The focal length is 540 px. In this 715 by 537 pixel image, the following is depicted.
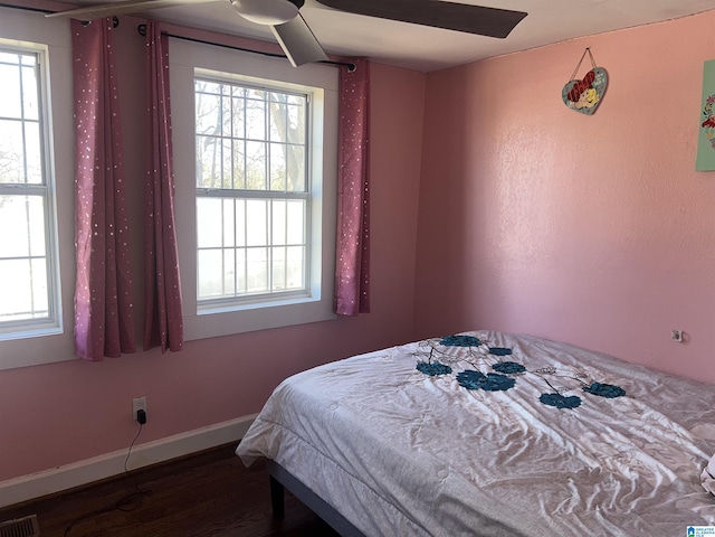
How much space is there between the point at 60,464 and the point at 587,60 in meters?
3.26

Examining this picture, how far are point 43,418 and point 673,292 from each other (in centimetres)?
298

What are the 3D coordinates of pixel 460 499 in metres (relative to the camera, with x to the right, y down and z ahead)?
(0.29, 0.66, 1.54)

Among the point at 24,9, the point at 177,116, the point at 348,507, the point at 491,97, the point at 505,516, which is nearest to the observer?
the point at 505,516

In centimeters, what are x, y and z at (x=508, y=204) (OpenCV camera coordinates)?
(89, -38, 319)

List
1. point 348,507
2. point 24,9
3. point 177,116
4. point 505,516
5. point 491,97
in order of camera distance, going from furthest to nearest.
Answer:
point 491,97 → point 177,116 → point 24,9 → point 348,507 → point 505,516

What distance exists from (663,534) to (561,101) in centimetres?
221

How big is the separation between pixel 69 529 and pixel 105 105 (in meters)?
1.83

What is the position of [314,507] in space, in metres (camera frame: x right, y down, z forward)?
(-0.16, 0.90, 2.04)

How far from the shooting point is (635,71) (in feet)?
8.44

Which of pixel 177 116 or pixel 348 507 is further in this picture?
pixel 177 116

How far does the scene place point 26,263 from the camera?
2.52m

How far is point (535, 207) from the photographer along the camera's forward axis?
10.0 feet

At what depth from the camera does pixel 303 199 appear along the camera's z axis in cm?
336

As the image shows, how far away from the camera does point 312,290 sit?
3414 mm

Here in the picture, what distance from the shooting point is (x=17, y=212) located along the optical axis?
2469 mm

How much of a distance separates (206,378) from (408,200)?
1746mm

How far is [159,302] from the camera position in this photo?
8.66 ft

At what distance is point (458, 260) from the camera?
3514 mm

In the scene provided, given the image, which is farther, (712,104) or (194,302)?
(194,302)

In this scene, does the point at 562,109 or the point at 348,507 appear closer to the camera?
the point at 348,507

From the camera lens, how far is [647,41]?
2.51 meters

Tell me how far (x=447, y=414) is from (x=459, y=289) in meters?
1.63
